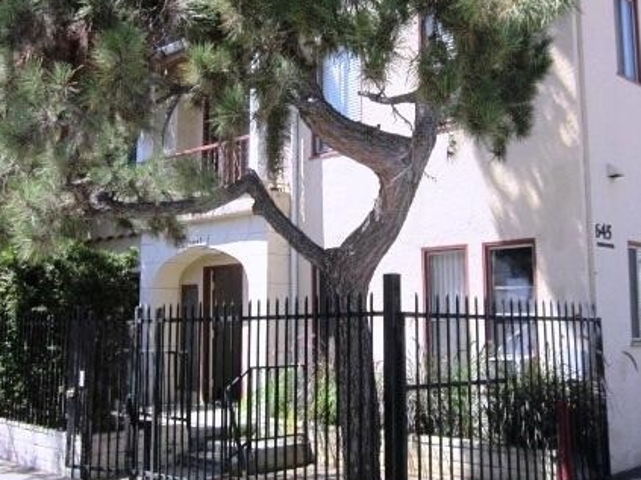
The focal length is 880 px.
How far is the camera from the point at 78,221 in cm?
739

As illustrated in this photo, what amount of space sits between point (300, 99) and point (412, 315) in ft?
6.75

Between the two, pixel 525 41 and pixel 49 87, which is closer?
pixel 49 87

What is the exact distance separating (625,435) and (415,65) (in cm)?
571

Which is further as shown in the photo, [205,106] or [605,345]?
[605,345]

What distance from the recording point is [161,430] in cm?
979

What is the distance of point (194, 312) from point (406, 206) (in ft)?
8.36

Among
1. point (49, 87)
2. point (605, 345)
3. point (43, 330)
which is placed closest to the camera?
point (49, 87)

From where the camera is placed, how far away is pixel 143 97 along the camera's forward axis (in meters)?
6.92

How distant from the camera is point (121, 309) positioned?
1367 centimetres

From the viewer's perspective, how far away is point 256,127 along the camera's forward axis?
7.47 m

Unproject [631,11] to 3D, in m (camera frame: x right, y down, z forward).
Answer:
(4.16, -3.06, 11.53)

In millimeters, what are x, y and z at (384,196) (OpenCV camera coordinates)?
(583, -402, 8064)

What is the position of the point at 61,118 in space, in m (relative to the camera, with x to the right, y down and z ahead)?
(-1.94, -0.91, 6.73)

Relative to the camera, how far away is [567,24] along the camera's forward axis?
33.1 feet

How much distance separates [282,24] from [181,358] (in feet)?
13.4

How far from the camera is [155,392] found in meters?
9.32

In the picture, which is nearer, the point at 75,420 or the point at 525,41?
the point at 525,41

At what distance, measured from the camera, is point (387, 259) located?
1174 cm

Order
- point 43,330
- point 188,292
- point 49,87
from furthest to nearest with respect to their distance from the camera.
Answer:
1. point 188,292
2. point 43,330
3. point 49,87

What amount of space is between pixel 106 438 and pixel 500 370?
15.6ft

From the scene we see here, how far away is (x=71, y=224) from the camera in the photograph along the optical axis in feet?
23.9

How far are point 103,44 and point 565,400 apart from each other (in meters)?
5.65
